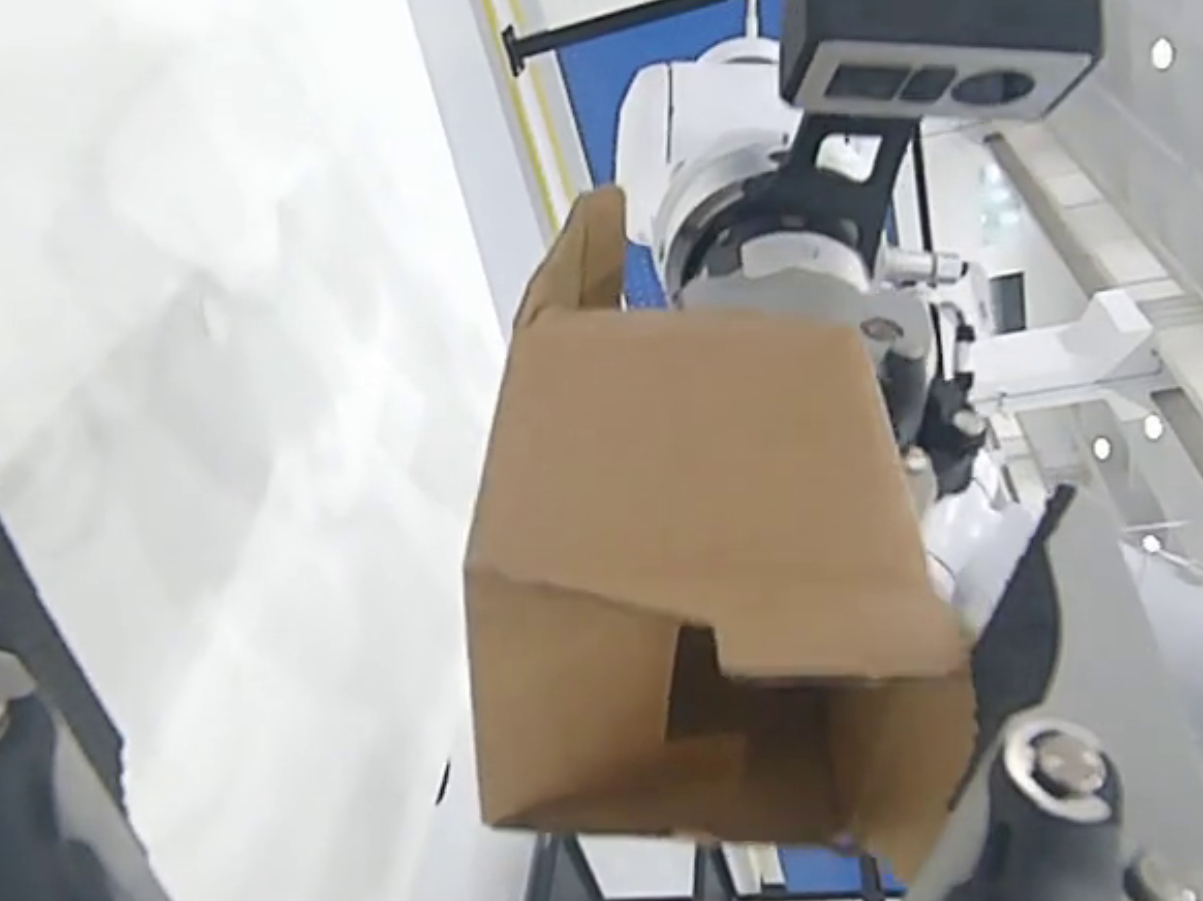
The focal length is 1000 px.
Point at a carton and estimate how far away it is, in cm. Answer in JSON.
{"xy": [701, 577], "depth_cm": 16.3}
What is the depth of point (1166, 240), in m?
5.762
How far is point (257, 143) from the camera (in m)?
0.439
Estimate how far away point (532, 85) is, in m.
3.123
